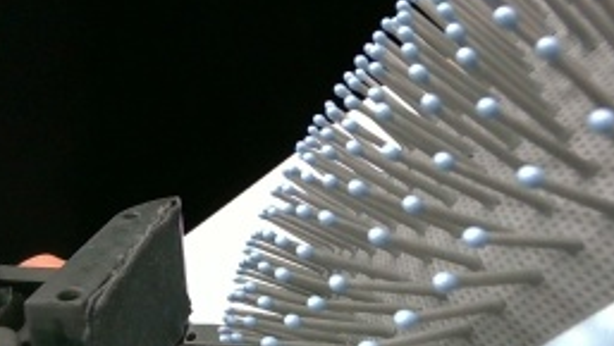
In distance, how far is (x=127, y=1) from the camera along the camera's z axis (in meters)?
1.133

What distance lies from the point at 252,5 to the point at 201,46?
0.545ft

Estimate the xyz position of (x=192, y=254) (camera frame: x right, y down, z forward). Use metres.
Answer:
(-0.097, 0.070, 0.444)

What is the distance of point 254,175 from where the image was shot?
1360mm

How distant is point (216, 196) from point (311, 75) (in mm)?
412

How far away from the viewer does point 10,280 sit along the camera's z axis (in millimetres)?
166

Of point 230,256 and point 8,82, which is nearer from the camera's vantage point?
point 230,256

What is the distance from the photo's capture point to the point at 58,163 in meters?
1.105

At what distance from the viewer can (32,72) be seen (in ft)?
3.439

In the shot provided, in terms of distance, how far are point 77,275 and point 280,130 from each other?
4.311 feet

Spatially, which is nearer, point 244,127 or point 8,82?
point 8,82

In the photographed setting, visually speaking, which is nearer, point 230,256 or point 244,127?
point 230,256

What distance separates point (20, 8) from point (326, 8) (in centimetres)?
71.5

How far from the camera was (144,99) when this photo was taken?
1.186 metres

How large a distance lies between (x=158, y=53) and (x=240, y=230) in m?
0.857

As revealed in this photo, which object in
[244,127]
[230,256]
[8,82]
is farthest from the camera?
[244,127]

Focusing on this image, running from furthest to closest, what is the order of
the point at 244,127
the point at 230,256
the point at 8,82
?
1. the point at 244,127
2. the point at 8,82
3. the point at 230,256

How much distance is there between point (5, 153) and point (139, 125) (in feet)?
0.888

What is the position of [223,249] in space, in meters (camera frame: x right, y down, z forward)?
(-0.068, 0.063, 0.426)

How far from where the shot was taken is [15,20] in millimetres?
1015

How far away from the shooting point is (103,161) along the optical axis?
115.5 centimetres

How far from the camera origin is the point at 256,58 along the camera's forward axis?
4.317 feet

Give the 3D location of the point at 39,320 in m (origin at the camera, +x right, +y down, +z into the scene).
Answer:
(-0.035, 0.019, 0.067)
